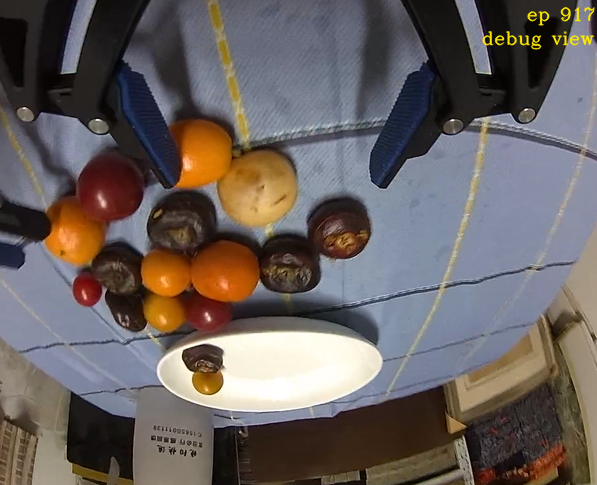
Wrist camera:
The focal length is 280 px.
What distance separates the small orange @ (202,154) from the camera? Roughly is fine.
5 in
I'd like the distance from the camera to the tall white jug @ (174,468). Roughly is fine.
11 in
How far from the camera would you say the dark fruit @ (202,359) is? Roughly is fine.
10 in
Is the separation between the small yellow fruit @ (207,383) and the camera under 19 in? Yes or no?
yes
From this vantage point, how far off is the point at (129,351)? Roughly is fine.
11 in
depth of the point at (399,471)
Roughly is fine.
32 in
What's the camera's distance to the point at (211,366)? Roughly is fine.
10 in
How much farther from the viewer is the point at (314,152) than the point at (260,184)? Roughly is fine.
1 in
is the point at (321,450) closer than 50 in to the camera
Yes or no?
yes
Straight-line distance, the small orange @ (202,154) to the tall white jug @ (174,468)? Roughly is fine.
17 in
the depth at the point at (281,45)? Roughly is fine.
5 in
